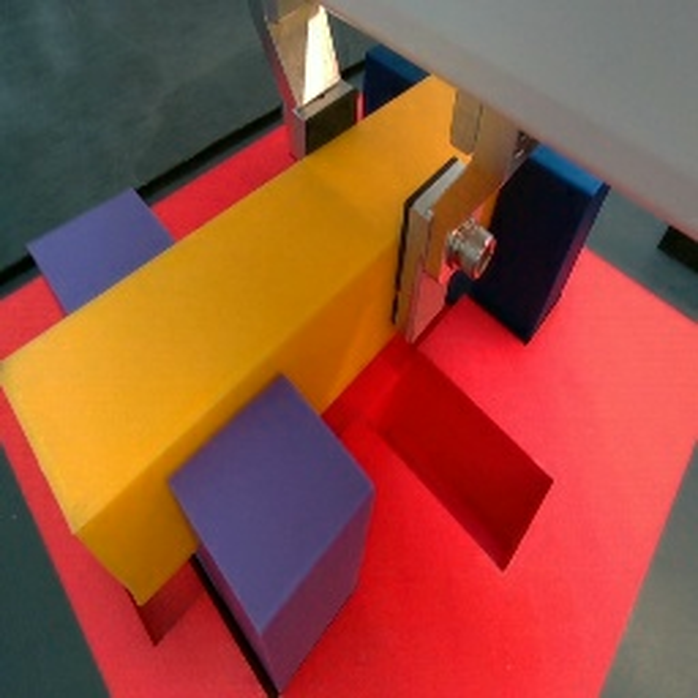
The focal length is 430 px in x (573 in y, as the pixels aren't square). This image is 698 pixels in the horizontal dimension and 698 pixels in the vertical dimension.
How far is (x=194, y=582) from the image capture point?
0.136m

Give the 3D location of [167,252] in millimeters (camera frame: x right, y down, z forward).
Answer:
(-43, -19, 106)

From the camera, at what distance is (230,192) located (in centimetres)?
22.0

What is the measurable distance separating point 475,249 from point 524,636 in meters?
0.086

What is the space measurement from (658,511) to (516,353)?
0.204ft

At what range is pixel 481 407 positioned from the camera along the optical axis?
0.162 m

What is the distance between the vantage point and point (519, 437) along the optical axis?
156 mm

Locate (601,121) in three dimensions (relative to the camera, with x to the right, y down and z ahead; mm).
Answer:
(31, -20, 50)

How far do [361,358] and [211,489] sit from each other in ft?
0.196

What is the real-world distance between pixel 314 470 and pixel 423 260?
0.170ft

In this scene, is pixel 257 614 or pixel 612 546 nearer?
pixel 257 614

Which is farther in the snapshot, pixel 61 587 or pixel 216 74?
pixel 216 74

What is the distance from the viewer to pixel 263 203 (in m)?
0.117

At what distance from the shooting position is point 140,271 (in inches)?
4.03

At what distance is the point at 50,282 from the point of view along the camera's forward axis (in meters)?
0.110

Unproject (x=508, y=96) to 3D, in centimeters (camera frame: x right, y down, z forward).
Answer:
(2.3, -2.6, 5.7)

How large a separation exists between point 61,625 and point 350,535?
14.8cm

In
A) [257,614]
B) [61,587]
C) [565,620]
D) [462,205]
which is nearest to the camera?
[257,614]

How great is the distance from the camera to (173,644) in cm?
11.8

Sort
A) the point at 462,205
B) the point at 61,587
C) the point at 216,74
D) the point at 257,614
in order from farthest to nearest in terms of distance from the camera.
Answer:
the point at 216,74
the point at 61,587
the point at 462,205
the point at 257,614

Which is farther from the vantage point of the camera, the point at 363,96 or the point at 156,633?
the point at 363,96

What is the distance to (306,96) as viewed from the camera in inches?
5.04
